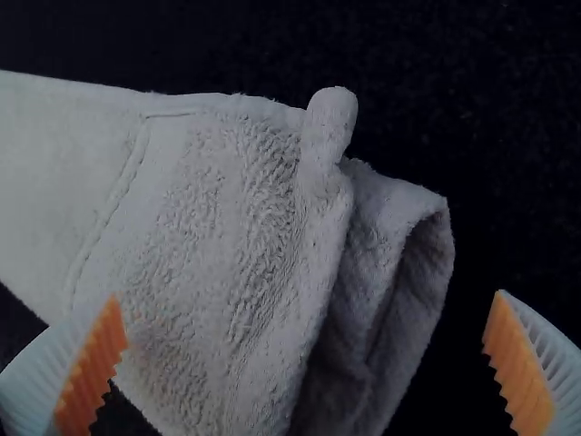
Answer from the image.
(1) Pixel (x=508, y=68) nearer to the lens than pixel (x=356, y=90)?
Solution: yes
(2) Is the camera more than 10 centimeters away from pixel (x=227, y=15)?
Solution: yes
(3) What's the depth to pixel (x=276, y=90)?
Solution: 15.7 centimeters
